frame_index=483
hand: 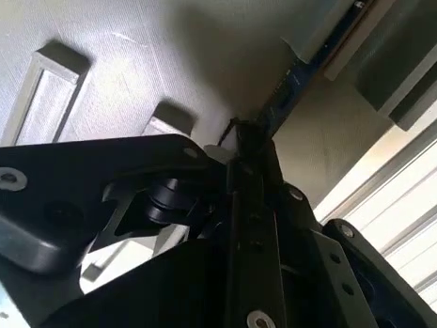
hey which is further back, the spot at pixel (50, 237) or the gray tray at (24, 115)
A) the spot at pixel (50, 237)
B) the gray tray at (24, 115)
B
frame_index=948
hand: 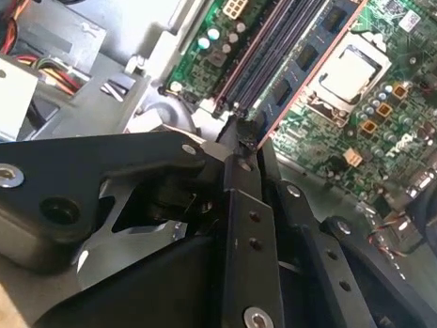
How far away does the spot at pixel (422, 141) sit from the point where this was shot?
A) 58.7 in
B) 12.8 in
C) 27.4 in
B
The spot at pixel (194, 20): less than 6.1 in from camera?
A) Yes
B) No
B
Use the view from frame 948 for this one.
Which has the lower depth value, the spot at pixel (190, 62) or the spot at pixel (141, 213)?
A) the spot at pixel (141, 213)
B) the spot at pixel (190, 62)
A
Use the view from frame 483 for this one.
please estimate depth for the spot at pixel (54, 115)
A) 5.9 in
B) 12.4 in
A
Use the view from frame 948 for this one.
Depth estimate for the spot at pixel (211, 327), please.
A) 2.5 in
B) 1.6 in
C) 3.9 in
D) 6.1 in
A
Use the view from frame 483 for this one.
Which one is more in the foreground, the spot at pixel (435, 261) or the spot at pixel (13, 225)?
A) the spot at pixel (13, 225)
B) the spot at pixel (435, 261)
A
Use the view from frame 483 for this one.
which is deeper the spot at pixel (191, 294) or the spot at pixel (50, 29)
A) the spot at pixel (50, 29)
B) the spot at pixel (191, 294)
A
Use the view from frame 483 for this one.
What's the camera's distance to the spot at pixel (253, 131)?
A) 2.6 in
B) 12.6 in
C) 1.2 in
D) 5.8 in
D
